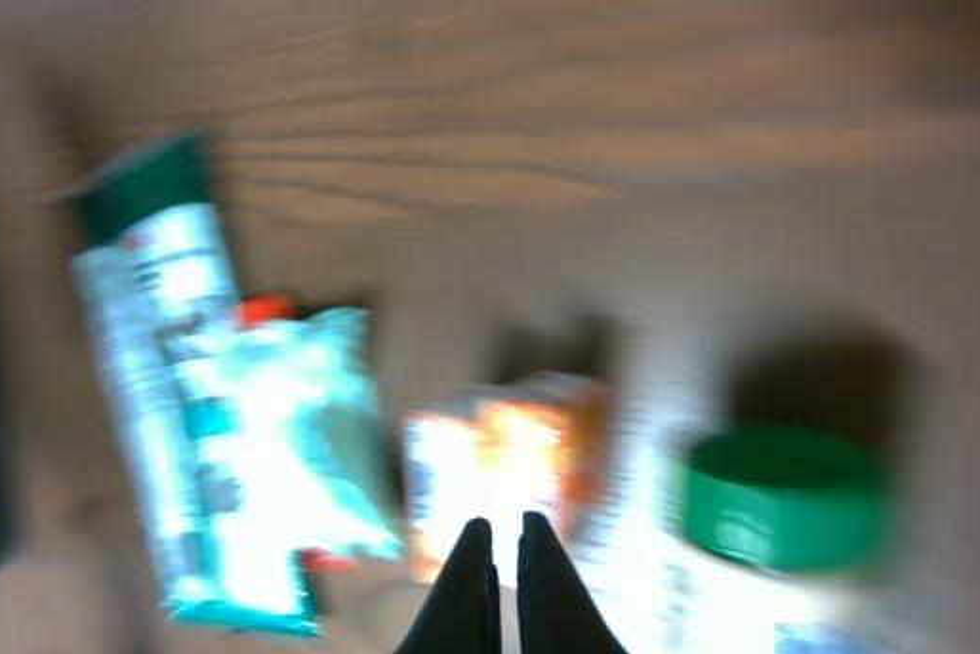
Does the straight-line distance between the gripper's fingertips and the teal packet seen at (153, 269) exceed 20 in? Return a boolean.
false
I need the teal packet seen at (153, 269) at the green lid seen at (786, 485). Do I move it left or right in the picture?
right
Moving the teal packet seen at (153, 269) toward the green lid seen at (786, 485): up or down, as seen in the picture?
down
